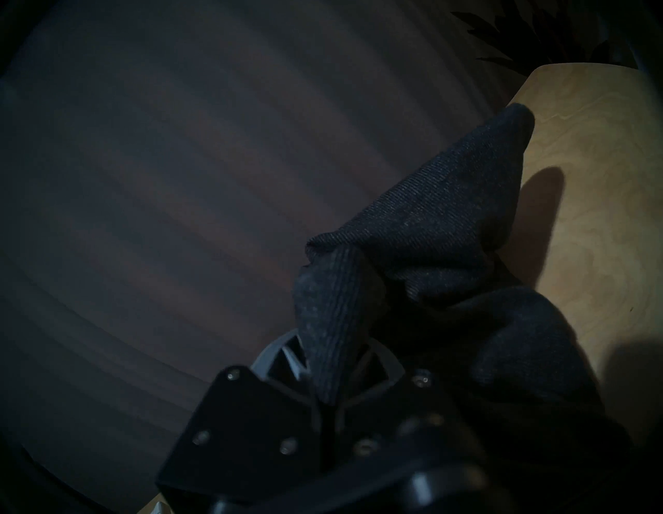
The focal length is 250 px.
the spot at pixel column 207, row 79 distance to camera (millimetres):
577
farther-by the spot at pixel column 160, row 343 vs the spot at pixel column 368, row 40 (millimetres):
148
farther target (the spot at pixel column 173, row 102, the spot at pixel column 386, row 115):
spot at pixel column 386, row 115
